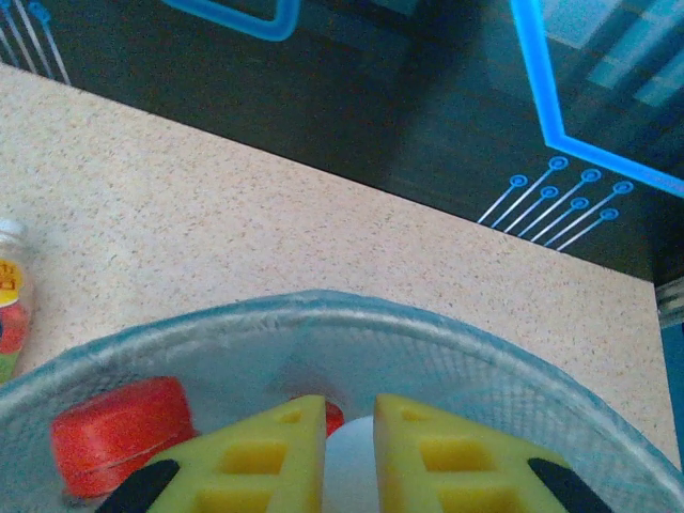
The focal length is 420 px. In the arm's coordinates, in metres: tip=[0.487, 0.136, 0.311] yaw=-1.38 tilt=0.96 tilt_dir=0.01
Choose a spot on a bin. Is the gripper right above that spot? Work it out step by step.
Bin: pixel (321, 310)
Going straight down, the gripper lands at: (262, 462)
Gap right in the picture ≈ -0.005 m (as if seen from straight overhead; perspective puts the point's pixel right of the landing spot)
Gap up in the picture ≈ 0.029 m
Picture right, in the arm's axes = (cos(yaw), sin(yaw)) = (cos(-1.38), sin(-1.38)) = (0.190, -0.982)
Picture up, in the arm's axes = (-sin(yaw), cos(yaw)) = (0.982, 0.190)
Move = gap right * picture right + gap up * picture up = -0.005 * (0.190, -0.982) + 0.029 * (0.982, 0.190) = (0.028, 0.010) m
Target = tip + move = (0.487, 0.136) + (0.028, 0.010) = (0.515, 0.146) m
Distance to move = sqrt(0.028^2 + 0.010^2) = 0.030 m
Lined up (within 0.02 m)? 0.030 >= 0.02, so no
